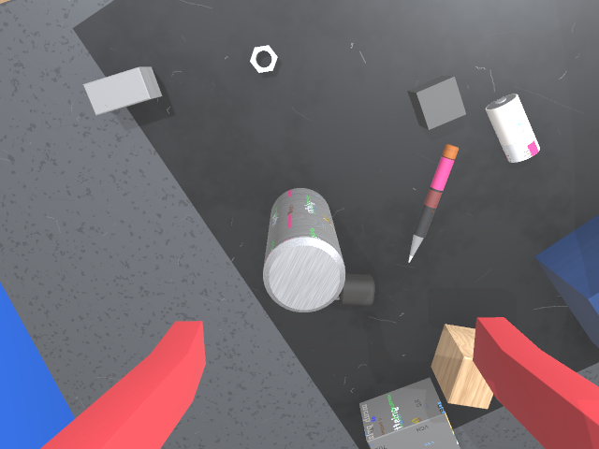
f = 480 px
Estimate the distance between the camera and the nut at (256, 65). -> Roughly 38.3 centimeters.
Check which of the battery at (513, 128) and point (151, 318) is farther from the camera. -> Point (151, 318).
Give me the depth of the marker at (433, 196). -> Roughly 41.8 centimeters.
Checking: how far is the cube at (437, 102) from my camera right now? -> Roughly 37.4 centimeters.
